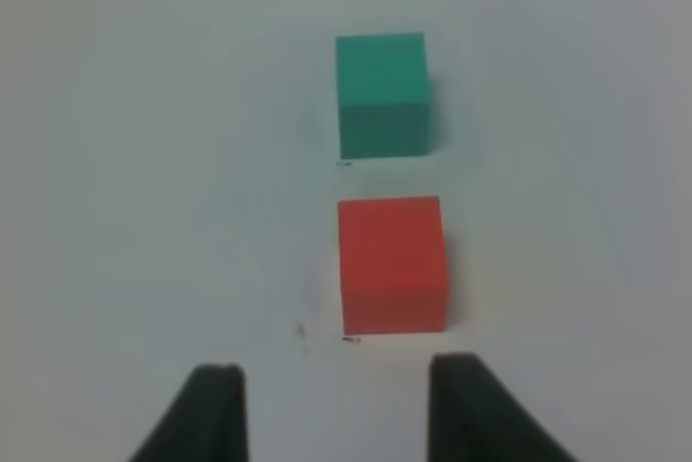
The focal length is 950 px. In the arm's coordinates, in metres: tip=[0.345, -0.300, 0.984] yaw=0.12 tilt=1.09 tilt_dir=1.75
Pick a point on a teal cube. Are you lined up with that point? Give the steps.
Teal cube: pixel (382, 78)
Going straight down, the gripper lands: below the image
Error right in the image ≈ 0.022 m
Error up in the image ≈ 0.230 m
Image right, in the arm's axes = (cos(yaw), sin(yaw)) = (cos(0.12), sin(0.12)) = (0.993, 0.120)
Image up, in the arm's axes = (-sin(yaw), cos(yaw)) = (-0.120, 0.993)
Move = error right · image right + error up · image up = 0.022 · (0.993, 0.120) + 0.230 · (-0.120, 0.993) = (-0.006, 0.231) m
New position = tip + move = (0.345, -0.300) + (-0.006, 0.231) = (0.339, -0.069) m
Length of the move = √((-0.006)² + 0.231²) = 0.231 m
Lined up (within 0.02 m)? 0.231 ≥ 0.02, so no
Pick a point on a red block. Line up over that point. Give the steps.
Red block: pixel (393, 252)
Going straight down, the gripper lands: below the image
Error right in the image ≈ 0.020 m
Error up in the image ≈ 0.146 m
Image right, in the arm's axes = (cos(yaw), sin(yaw)) = (cos(0.12), sin(0.12)) = (0.993, 0.120)
Image up, in the arm's axes = (-sin(yaw), cos(yaw)) = (-0.120, 0.993)
Move = error right · image right + error up · image up = 0.020 · (0.993, 0.120) + 0.146 · (-0.120, 0.993) = (0.002, 0.147) m
New position = tip + move = (0.345, -0.300) + (0.002, 0.147) = (0.347, -0.153) m
Length of the move = √(0.002² + 0.147²) = 0.147 m
Lined up to begin with (within 0.02 m)? 0.147 ≥ 0.02, so no
